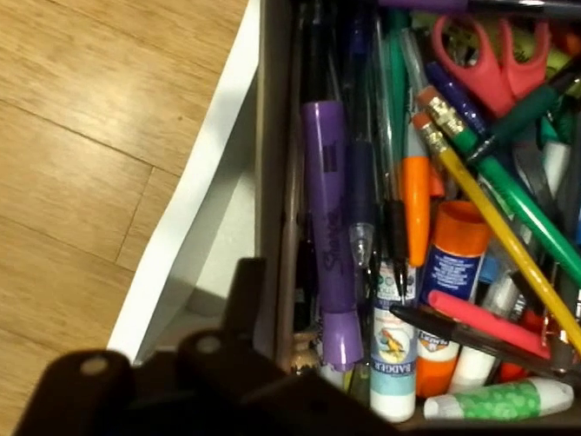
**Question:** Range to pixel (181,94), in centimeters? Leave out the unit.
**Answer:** 78.8

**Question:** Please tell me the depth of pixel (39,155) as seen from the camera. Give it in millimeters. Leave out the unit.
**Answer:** 809

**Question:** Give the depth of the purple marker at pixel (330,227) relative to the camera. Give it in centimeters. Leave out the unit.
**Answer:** 27.1

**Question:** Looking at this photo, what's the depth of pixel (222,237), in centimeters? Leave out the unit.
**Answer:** 47.2

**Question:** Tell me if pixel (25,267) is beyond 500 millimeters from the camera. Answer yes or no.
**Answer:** yes

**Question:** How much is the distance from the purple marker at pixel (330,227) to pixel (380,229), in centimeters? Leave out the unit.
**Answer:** 2.3

